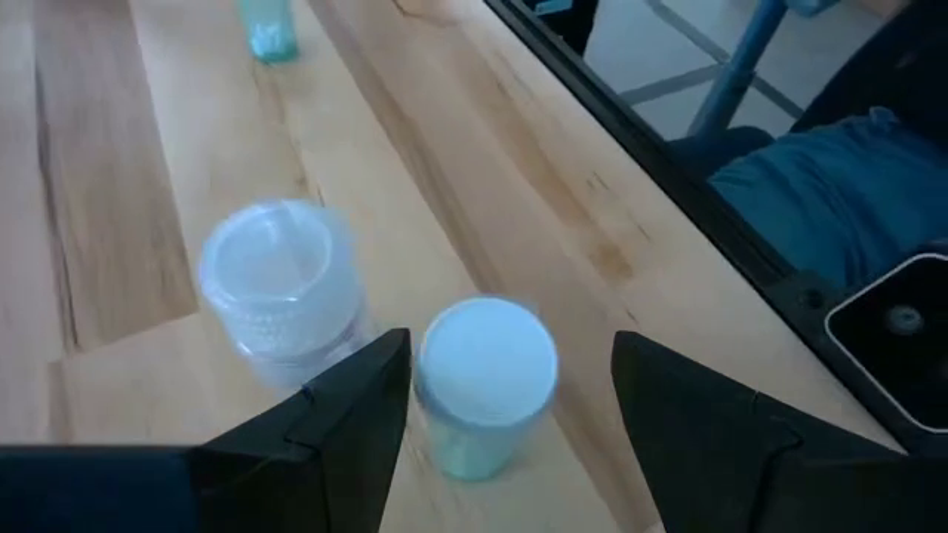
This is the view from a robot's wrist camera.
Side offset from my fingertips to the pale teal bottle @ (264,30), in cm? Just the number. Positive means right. -11.1
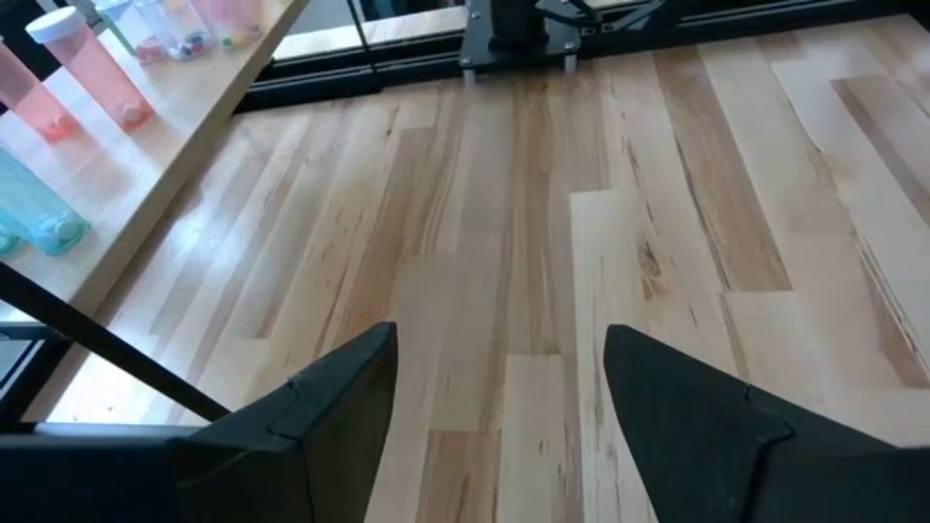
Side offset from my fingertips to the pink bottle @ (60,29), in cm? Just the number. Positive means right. -23.1
